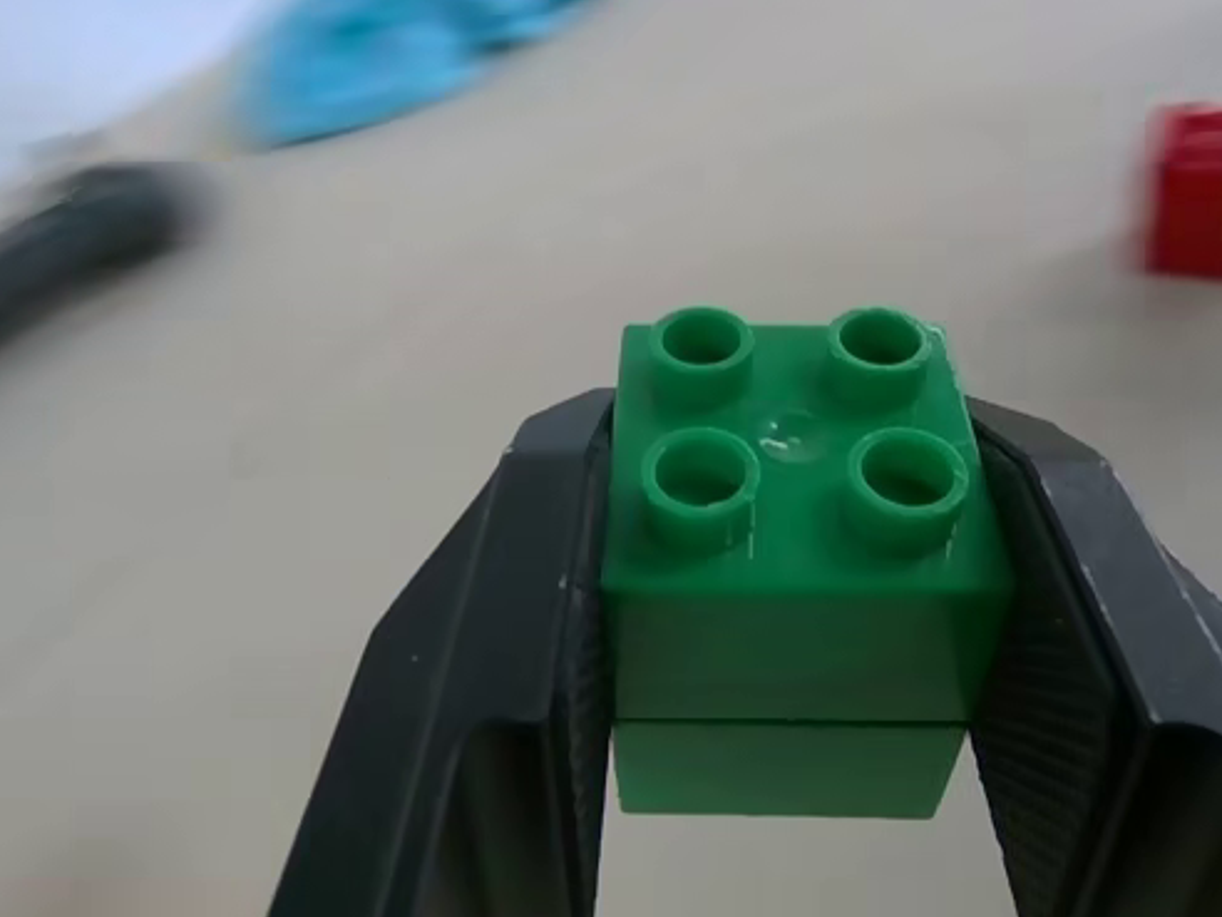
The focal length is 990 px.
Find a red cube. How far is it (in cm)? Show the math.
Position in the image: (1208, 162)
Edge pixels: (1196, 277), (1215, 107)
Span in pixels = √((1215 − 1196)² + (277 − 107)²) = 171 px
Real span ≈ 4.9 cm
Distance from the camera = focal length × real span ÷ span in pixels = 990 × 4.9 ÷ 171 = 28.4 cm
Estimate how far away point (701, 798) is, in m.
0.10
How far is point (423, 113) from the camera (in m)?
0.56
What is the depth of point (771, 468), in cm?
8.1
